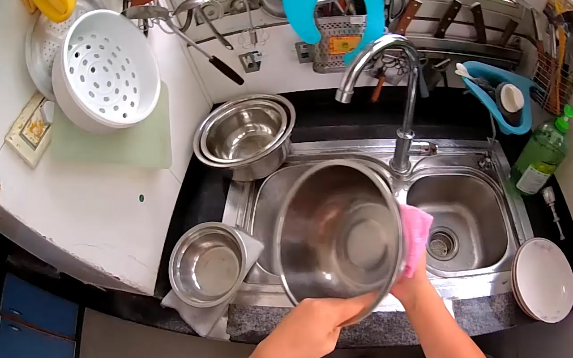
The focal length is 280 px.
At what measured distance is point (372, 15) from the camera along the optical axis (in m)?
0.447

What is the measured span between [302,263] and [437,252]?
22.12 inches

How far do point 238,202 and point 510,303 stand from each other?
0.718m

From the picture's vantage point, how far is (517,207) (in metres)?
0.523

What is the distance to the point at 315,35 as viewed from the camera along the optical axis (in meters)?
0.458

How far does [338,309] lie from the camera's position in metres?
0.276

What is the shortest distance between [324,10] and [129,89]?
1.632 ft

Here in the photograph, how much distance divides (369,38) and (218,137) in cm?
47.5

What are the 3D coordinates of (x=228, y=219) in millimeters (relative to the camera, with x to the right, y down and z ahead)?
(-147, 99, 681)

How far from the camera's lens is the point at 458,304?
44.1 cm

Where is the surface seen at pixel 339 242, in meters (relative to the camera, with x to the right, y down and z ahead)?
(0.084, 0.100, 0.423)

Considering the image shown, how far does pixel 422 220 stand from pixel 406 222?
24 mm

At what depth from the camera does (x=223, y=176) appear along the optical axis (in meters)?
0.848

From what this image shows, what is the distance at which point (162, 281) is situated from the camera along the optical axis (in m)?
0.564

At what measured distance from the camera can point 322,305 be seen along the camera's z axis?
288mm

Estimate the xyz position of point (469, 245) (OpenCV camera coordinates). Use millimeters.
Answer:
(543, 187, 668)

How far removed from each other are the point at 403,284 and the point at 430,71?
663 millimetres

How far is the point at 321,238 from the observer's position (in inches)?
16.59
